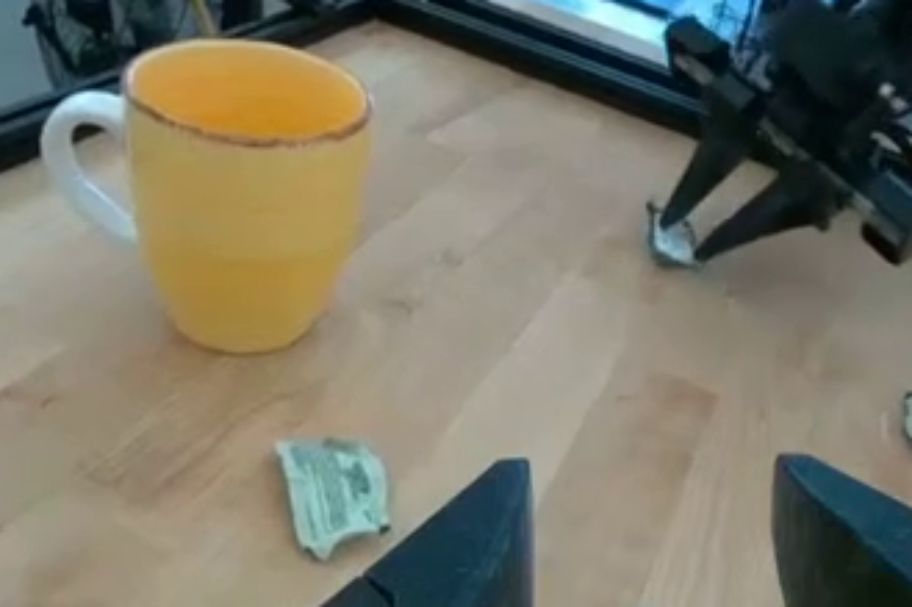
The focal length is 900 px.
In the gripper's own coordinates, how far up or down is the cup from its approach axis, in inches? Number only. Count up as positive.
+0.3

Does the cup appear on the right-hand side relative to the gripper? True or false?
false

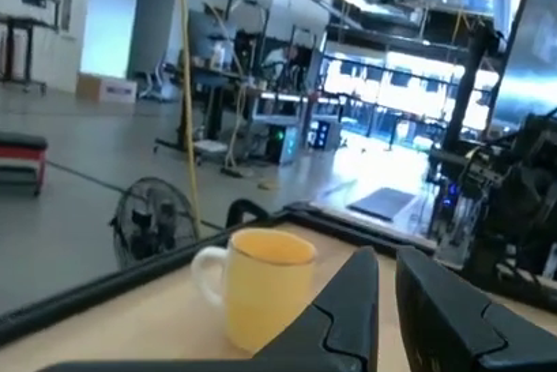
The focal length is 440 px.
In the gripper's own coordinates, how far up or down is the cup at (264, 260) from its approach axis, in inches? Number only. Use signs: + is up.
-5.8

Does the cup at (264, 260) appear on the right-hand side relative to the gripper? True or false?
false

